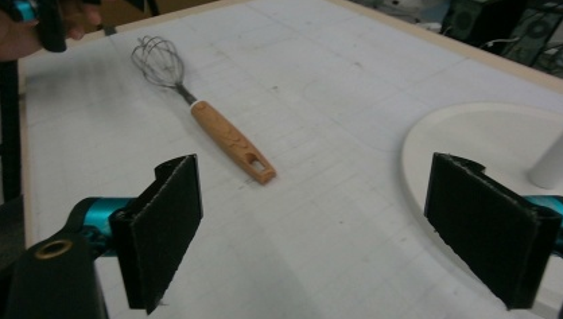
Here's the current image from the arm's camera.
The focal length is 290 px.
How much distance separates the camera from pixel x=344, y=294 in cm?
18.2 centimetres
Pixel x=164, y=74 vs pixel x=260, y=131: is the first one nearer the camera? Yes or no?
no
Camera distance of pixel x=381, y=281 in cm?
18.7 centimetres
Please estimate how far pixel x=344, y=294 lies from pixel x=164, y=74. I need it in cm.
34.1 centimetres
